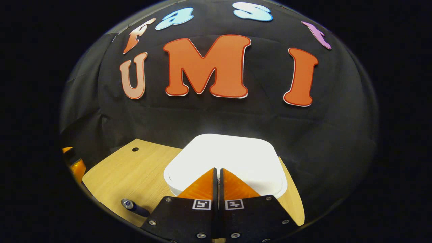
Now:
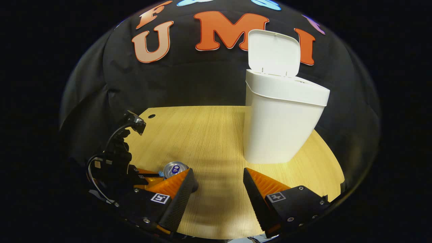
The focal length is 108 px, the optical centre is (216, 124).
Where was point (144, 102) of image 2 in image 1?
[132, 133]
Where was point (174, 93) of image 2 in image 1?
[155, 133]
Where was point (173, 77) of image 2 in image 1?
[152, 118]
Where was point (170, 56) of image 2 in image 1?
[147, 96]
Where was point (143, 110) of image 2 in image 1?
[131, 140]
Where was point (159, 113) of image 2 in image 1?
[142, 148]
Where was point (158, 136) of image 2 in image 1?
[133, 173]
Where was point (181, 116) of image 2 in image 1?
[157, 157]
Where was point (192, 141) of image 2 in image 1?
[155, 186]
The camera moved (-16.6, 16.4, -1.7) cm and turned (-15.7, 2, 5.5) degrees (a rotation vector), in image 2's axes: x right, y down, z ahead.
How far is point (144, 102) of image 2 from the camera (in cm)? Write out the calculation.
Same point in image 1: (132, 133)
Lens distortion: too large to triangulate
Depth: about 74.5 cm
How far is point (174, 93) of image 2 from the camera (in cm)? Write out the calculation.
Same point in image 1: (155, 133)
Lens distortion: too large to triangulate
Depth: about 66.1 cm
